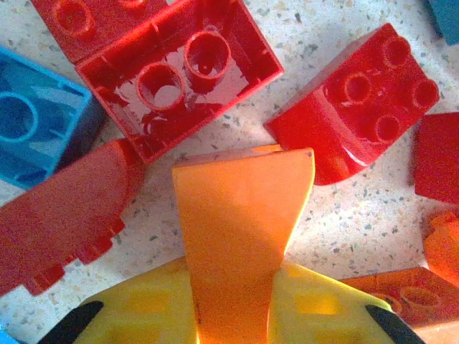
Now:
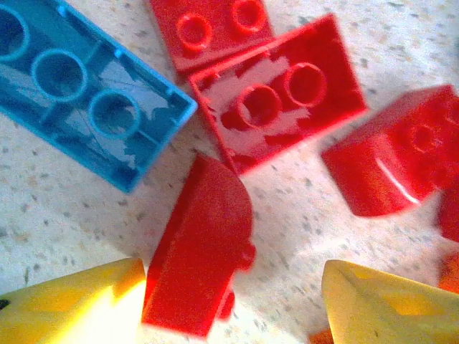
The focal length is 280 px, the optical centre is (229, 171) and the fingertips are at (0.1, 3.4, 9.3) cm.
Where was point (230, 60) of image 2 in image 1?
[116, 41]
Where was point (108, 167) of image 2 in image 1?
[16, 172]
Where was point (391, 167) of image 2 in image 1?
[334, 127]
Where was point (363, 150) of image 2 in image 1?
[301, 113]
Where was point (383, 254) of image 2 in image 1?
[354, 222]
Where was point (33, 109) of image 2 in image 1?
out of view
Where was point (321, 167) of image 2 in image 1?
[267, 138]
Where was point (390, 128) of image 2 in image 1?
[322, 84]
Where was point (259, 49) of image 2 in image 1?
[143, 24]
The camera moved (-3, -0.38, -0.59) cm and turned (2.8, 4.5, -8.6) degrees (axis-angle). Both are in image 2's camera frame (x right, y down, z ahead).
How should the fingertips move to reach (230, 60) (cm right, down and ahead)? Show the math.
Match in image 1: (116, 41)
Lens distortion: small
With the camera's turn undone = (116, 41) rotated by (-2.8, -4.5, 8.6) degrees = (113, 36)
Shift in x = 113 - 230 = -117 px
Pixels from centre = 113 - 229 = -116 px
Depth = (focal length × move right - pixels from centre × move ahead) / shift = (280 × (-3) - (-116) × (-0.59)) / (-117) = (-840 - 68.44) / (-117) = -908.44 / (-117) = 7.8 cm
Right of the camera = (x - centre x) × depth / focal length = (230 - 229) × 7.8 / 280 = 0.0 cm
Down from the camera = (y - centre y) × depth / focal length = (60 - 171) × 7.8 / 280 = -3.1 cm
Offset = (right, down, depth) - fingertips = (0.0, -3.1, 7.8) - (0.1, 3.4, 9.3) = (-0.1, -6.5, -1.5) cm
Between the fingers? no
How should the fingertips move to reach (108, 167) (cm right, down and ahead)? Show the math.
Match in image 1: (16, 172)
Lens distortion: small
With the camera's turn undone = (16, 172) rotated by (-2.8, -4.5, 8.6) degrees = (-19, 150)
Shift in x = -19 - 108 = -127 px
Pixels from centre = -19 - 229 = -248 px
Depth = (focal length × move right - pixels from centre × move ahead) / shift = (280 × (-3) - (-248) × (-0.59)) / (-127) = (-840 - 146.32) / (-127) = -986.32 / (-127) = 7.8 cm
Right of the camera = (x - centre x) × depth / focal length = (108 - 229) × 7.8 / 280 = -3.4 cm
Down from the camera = (y - centre y) × depth / focal length = (167 - 171) × 7.8 / 280 = -0.1 cm
Offset = (right, down, depth) - fingertips = (-3.4, -0.1, 7.8) - (0.1, 3.4, 9.3) = (-3.5, -3.5, -1.5) cm
Between the fingers? no
